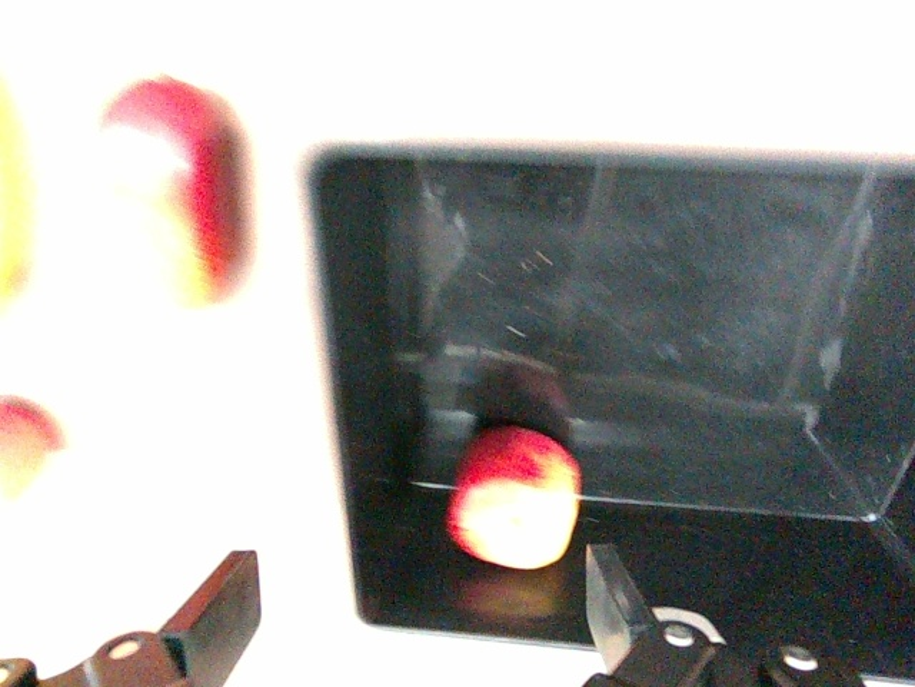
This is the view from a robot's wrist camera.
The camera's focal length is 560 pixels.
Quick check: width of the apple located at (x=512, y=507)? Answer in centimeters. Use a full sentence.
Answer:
The estimated width of the apple located at (x=512, y=507) is 6.6 centimeters.
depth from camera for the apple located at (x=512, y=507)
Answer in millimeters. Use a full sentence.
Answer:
In this image, the depth of the apple located at (x=512, y=507) is roughly 289 millimeters.
